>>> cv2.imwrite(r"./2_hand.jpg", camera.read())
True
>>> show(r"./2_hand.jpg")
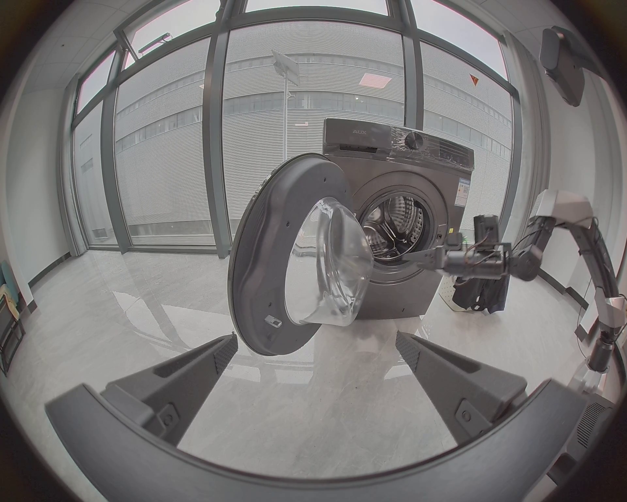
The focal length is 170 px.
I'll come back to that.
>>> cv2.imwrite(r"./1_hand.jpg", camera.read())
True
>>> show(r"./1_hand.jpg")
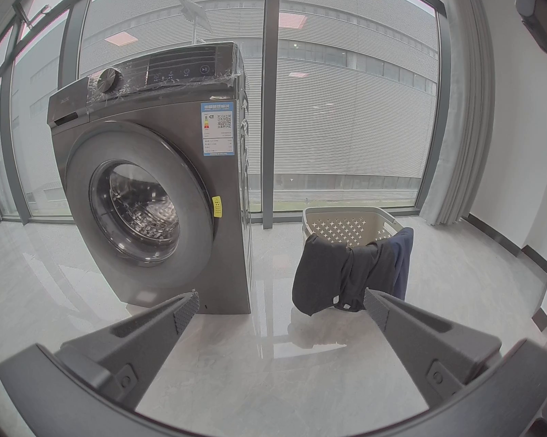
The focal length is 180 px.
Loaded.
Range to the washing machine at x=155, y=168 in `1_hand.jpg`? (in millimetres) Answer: Roughly 325 millimeters.
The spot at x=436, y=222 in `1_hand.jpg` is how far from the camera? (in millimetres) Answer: Roughly 1198 millimeters.
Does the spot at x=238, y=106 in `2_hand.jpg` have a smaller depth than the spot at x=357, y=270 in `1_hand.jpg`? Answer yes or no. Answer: No.
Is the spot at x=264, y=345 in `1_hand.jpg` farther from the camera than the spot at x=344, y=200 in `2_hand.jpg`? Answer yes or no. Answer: Yes.
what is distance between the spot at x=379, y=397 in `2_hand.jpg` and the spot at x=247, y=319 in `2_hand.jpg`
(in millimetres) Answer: Roughly 584 millimeters.
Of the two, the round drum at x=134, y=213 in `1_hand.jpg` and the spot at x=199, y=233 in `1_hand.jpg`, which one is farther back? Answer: The round drum at x=134, y=213 in `1_hand.jpg`.
